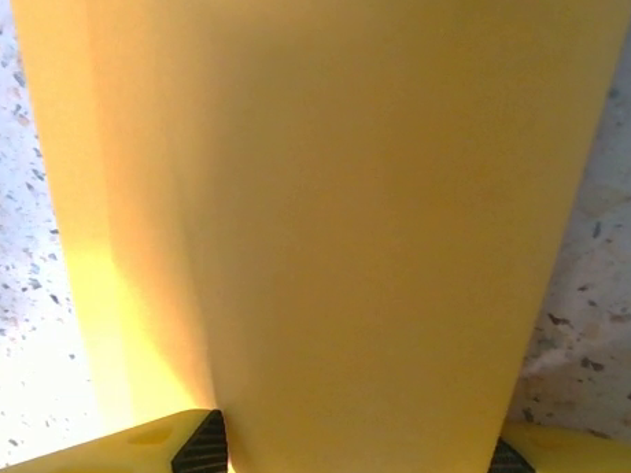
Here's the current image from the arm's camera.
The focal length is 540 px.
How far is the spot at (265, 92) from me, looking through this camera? 0.073 m
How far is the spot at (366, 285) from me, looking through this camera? 0.079 m
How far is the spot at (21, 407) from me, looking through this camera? 0.154 m
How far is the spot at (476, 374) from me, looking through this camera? 0.077 m
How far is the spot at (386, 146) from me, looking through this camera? 0.068 m
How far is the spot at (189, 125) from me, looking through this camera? 0.081 m
